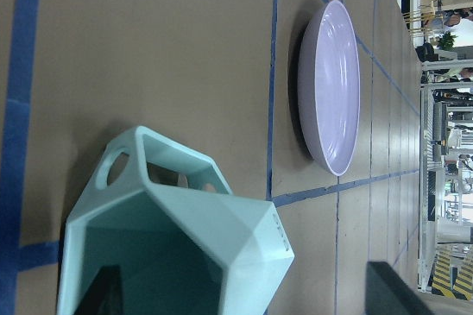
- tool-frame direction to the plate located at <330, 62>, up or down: up
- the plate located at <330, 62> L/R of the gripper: right
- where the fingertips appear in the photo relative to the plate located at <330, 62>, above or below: below
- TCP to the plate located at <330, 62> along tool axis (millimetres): 351
